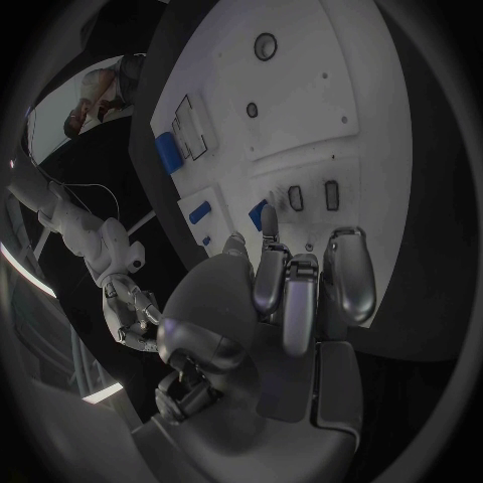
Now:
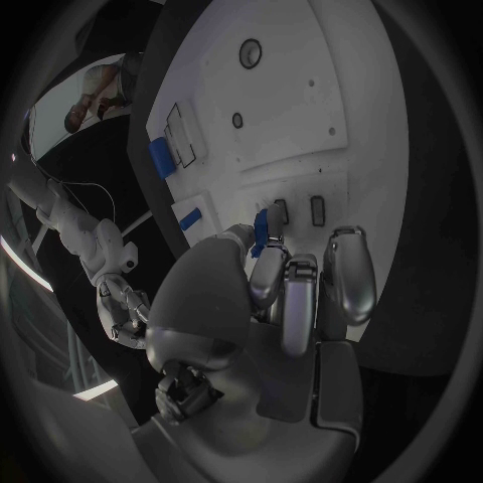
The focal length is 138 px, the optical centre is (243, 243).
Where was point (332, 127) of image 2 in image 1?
[344, 116]
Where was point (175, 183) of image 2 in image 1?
[182, 179]
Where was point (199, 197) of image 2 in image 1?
[209, 190]
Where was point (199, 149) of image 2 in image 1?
[210, 140]
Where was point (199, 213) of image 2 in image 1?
[209, 207]
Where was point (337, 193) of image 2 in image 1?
[350, 178]
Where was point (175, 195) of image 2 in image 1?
[181, 191]
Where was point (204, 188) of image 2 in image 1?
[214, 181]
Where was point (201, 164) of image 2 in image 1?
[211, 156]
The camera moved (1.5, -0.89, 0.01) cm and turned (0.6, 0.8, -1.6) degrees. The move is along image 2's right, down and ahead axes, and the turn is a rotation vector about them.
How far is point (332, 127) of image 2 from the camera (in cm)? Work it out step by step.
Same point in image 1: (344, 116)
Lens distortion: too large to triangulate
Depth ≈ 7.1 cm
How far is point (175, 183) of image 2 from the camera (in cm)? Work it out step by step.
Same point in image 1: (182, 179)
Lens distortion: too large to triangulate
Depth ≈ 26.4 cm
